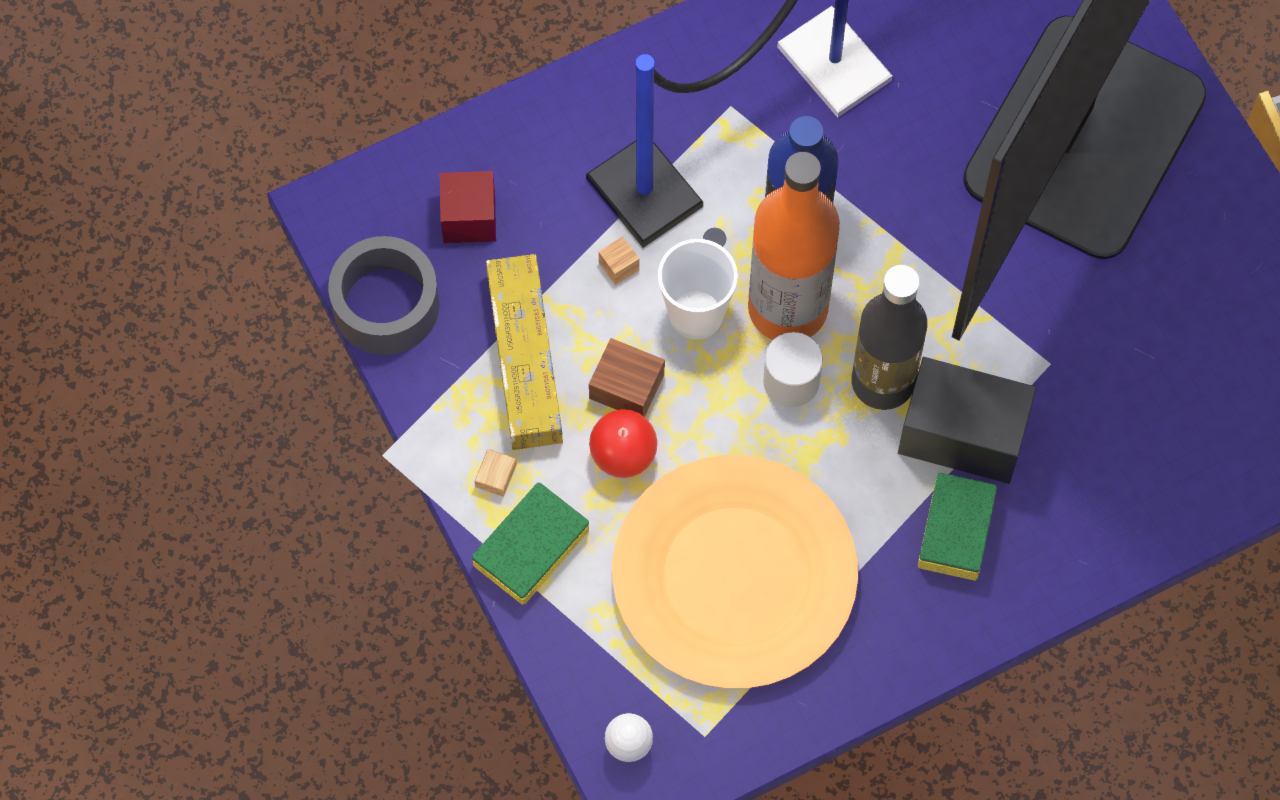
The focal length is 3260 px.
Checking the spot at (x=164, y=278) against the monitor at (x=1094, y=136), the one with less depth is the monitor at (x=1094, y=136).
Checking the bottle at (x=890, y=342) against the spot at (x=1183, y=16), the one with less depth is the bottle at (x=890, y=342).
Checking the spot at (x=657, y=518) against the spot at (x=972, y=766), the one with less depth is the spot at (x=657, y=518).
